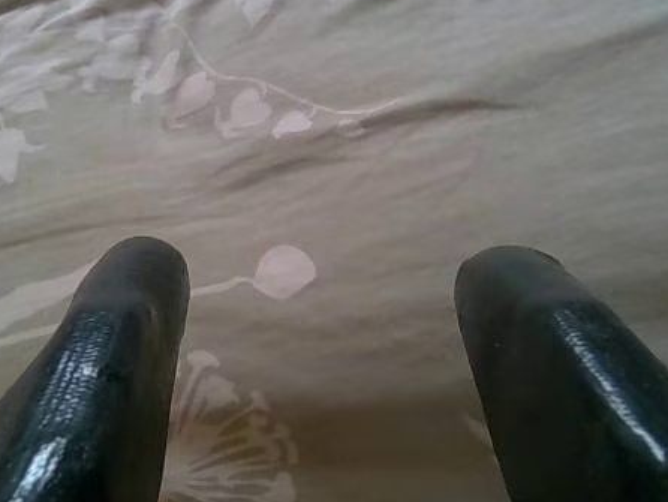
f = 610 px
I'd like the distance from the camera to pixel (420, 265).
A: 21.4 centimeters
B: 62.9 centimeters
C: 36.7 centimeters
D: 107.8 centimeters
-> A
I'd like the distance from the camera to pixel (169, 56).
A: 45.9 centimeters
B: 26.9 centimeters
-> B
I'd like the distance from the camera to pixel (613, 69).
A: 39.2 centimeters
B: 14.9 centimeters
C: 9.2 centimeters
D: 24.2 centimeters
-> D
